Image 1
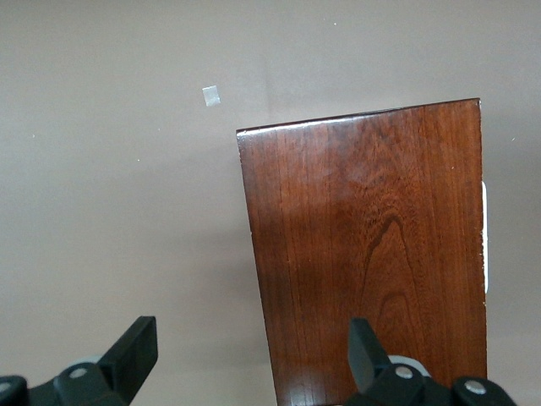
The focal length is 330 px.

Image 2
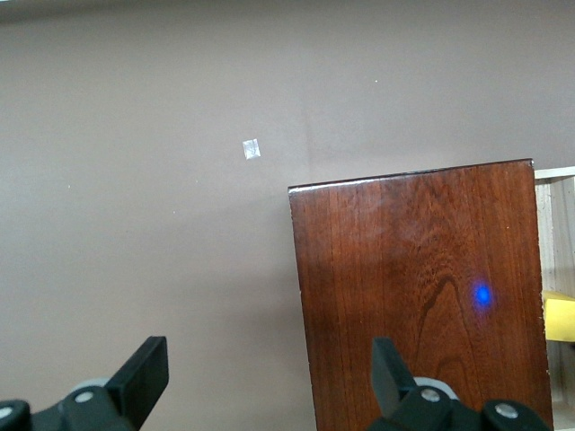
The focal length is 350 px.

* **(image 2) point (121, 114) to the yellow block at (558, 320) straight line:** 686 mm
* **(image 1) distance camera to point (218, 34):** 523 mm
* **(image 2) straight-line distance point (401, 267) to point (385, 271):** 18 mm
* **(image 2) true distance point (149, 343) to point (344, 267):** 250 mm
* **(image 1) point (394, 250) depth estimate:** 362 mm
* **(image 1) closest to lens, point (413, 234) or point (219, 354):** point (413, 234)
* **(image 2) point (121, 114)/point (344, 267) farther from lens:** point (121, 114)
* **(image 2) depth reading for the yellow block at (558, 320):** 411 mm
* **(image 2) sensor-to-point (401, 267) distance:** 365 mm
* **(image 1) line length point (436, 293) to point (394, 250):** 72 mm
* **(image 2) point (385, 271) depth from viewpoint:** 366 mm
